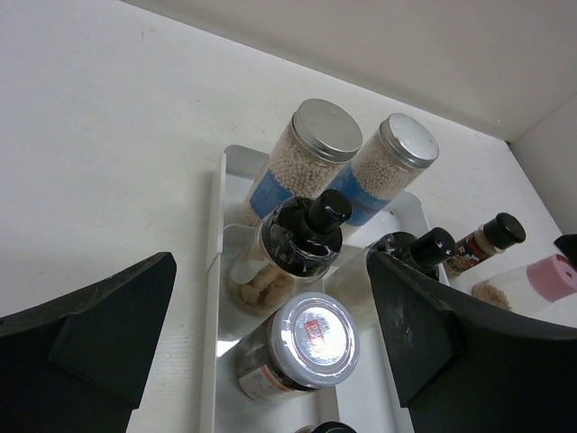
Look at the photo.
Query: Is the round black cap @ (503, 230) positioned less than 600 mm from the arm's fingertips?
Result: Yes.
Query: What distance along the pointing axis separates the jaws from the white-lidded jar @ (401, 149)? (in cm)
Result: 15.8 cm.
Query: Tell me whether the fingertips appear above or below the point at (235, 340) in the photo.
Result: Above.
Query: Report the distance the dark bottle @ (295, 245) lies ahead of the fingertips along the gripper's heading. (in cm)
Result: 5.8 cm.
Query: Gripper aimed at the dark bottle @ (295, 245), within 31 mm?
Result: No.
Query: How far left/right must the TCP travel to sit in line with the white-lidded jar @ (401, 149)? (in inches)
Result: 4.3 in right.
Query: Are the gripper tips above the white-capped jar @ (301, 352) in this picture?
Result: Yes.
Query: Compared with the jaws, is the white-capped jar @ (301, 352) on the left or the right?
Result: Right.
